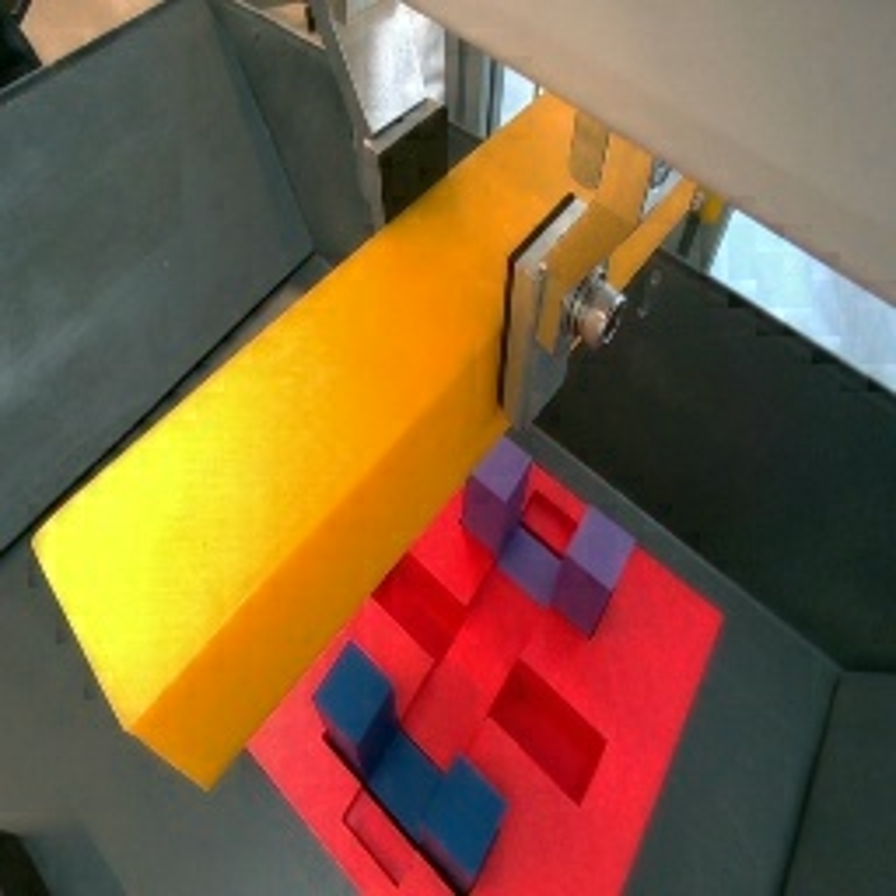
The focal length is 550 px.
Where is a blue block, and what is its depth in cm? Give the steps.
Position in the image: (463, 817)
Edge pixels: (432, 809), (492, 839)
Span in the image = √((492 − 432)² + (839 − 809)²) = 67 px
Actual span ≈ 2.9 cm
Distance from the camera = focal length × actual span ÷ span in the image = 550 × 2.9 ÷ 67 = 23.8 cm
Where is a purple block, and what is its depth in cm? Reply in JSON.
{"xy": [495, 491], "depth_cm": 32.7}
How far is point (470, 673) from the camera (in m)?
0.344
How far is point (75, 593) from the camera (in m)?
0.092
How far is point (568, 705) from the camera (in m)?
0.328
